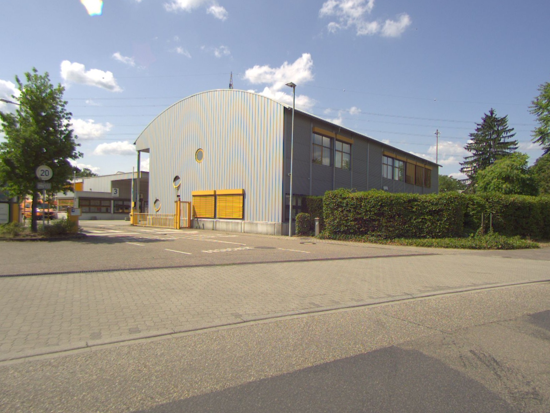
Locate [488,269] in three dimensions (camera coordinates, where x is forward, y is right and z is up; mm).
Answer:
(9901, 5800, -1652)

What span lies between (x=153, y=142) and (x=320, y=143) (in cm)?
1423

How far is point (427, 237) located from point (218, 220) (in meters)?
13.0

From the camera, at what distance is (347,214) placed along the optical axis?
18001 mm

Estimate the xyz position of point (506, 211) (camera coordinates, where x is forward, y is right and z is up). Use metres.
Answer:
(18.58, 11.77, -0.26)

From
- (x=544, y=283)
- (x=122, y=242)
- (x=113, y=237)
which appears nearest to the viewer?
(x=544, y=283)

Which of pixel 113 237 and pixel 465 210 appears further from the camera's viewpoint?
pixel 465 210

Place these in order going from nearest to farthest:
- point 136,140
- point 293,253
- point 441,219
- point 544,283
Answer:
1. point 544,283
2. point 293,253
3. point 441,219
4. point 136,140

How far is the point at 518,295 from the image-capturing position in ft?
23.1

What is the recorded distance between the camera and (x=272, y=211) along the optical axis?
21.1 metres

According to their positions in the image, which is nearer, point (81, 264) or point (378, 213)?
point (81, 264)

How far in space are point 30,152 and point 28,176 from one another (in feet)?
5.31

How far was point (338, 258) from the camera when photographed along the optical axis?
1108 centimetres

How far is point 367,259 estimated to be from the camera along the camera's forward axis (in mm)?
11143

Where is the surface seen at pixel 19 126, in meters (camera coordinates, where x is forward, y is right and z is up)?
(13.41, -9.97, 3.01)

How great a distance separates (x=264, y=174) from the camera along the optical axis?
21.4 meters

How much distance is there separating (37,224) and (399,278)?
620 inches

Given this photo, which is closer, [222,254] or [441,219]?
[222,254]

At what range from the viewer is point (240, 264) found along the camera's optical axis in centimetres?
946

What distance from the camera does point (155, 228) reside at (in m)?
21.9

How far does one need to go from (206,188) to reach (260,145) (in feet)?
18.1

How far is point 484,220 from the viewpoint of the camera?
18863mm

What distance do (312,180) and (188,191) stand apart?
931cm
